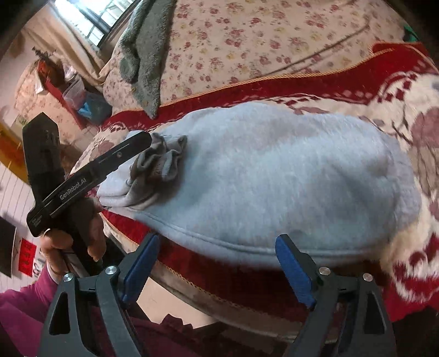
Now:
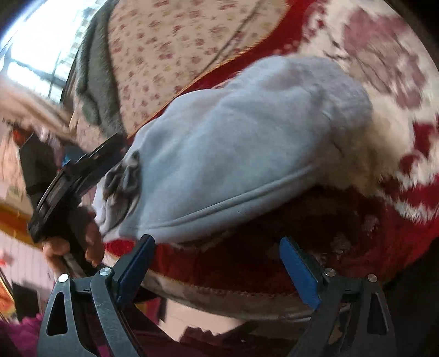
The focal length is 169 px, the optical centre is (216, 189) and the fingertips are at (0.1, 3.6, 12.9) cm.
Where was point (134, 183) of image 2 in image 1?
[173, 172]
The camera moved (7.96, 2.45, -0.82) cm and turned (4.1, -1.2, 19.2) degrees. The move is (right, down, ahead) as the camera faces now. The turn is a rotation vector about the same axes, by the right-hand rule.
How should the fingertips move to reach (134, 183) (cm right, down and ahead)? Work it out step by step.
Same point in image 1: (173, 172)
Lens distortion: too large to triangulate
Depth ≈ 26.5 cm
Right of the camera ≈ -14.3 cm
Down from the camera ≈ -1.1 cm
Offset = (right, down, depth) - fingertips = (-14.3, -1.1, 26.5) - (0.1, 3.6, 12.9) = (-14.4, -4.7, 13.6) cm
Between the fingers? no
